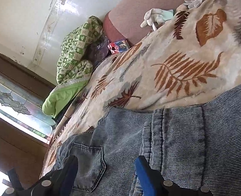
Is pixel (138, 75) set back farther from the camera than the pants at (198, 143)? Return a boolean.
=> true
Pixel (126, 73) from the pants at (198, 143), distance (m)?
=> The estimated distance from the pants at (198, 143) to pixel (126, 73) is 0.349 metres.
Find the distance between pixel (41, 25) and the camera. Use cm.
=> Pixel (41, 25) sits 85.2 centimetres from the camera.
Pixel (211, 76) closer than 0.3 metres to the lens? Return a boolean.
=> true
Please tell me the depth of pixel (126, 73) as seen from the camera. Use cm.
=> From where the picture was taken, pixel (126, 73) is about 43.0 centimetres away.
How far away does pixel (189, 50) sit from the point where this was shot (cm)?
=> Pixel (189, 50) lies at roughly 24.8 centimetres from the camera.
